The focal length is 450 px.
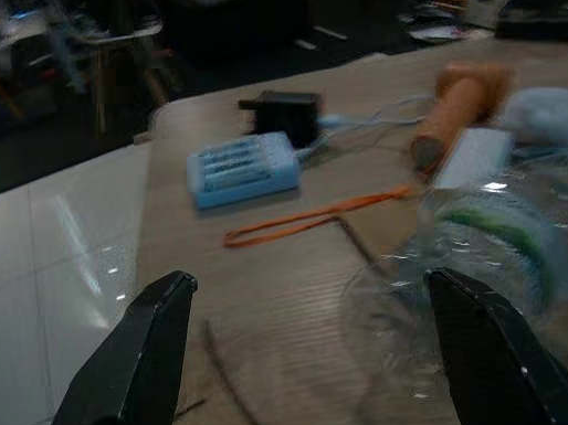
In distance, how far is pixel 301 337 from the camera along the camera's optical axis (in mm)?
236

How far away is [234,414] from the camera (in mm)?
207

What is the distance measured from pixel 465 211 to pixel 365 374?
90 millimetres

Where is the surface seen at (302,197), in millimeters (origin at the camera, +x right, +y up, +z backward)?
(14, 11, -334)

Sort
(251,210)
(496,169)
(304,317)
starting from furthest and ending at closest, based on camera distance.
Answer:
(251,210)
(496,169)
(304,317)

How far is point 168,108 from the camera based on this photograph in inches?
19.68

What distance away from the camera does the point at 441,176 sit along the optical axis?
0.958 feet

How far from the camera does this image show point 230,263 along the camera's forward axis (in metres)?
0.289

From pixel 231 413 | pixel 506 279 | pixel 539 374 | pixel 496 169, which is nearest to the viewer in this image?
pixel 539 374

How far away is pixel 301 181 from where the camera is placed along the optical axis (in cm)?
35.1

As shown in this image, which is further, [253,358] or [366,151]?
[366,151]

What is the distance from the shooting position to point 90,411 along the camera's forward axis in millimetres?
66

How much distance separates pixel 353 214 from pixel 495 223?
4.80 inches

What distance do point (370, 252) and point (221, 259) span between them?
9.6cm

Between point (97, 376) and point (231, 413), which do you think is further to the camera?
point (231, 413)

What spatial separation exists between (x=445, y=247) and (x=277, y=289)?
0.110 metres

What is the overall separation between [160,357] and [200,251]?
8.67 inches

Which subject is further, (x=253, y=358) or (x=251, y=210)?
(x=251, y=210)

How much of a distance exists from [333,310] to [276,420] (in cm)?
6.8

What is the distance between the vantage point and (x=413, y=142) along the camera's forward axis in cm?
33.2

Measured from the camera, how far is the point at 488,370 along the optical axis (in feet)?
0.265

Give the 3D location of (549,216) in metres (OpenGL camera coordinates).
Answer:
(0.122, -0.002, -0.207)

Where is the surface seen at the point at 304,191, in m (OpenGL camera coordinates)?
(0.016, 0.016, -0.339)
